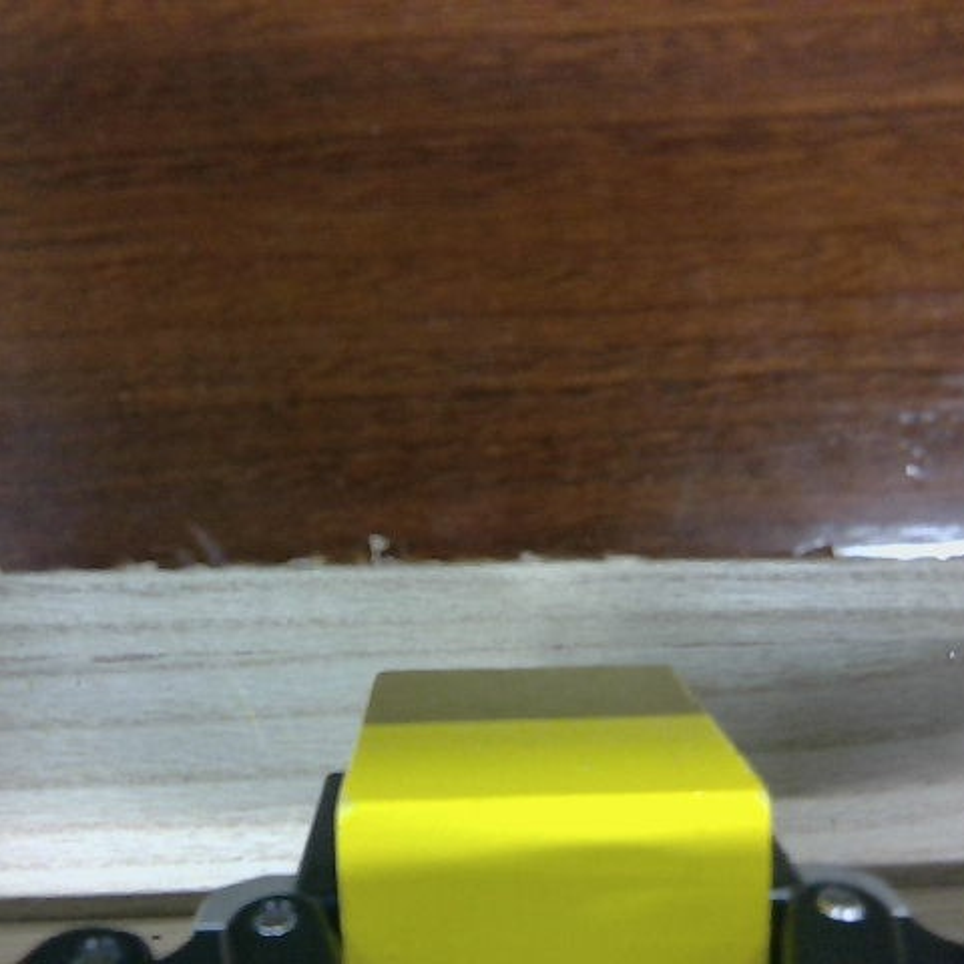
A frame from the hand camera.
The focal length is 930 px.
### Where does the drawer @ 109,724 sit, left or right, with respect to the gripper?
left

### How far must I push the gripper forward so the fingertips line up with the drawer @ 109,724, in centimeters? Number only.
4.3

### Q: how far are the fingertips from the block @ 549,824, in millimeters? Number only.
50

